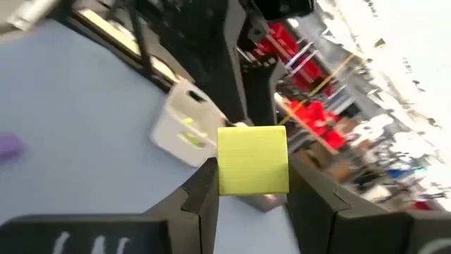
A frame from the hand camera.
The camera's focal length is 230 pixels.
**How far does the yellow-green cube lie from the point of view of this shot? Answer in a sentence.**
The yellow-green cube sits about 0.10 m away.

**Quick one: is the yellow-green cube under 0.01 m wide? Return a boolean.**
False

